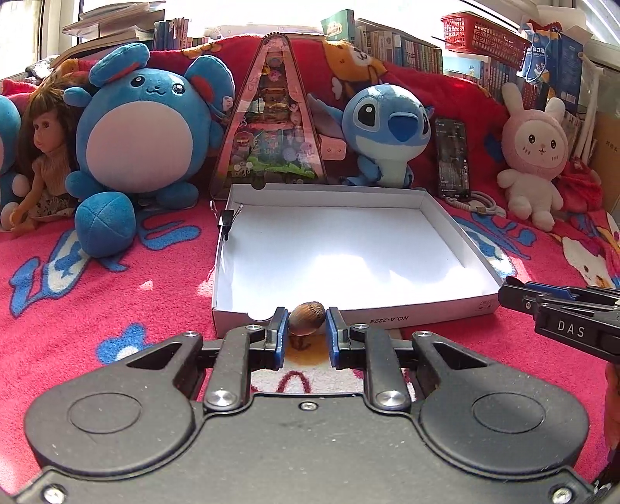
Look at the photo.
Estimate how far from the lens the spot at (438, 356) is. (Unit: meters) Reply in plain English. The range from the camera to the spot at (438, 356) is 0.078 m.
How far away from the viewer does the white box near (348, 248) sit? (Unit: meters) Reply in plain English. In camera coordinates, the white box near (348, 248) has a depth of 0.346 m.
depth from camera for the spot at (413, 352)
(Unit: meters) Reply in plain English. The distance from the camera to the spot at (413, 352) is 0.092 m.
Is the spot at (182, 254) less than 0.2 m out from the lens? No
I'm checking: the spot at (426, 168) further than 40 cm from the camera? Yes
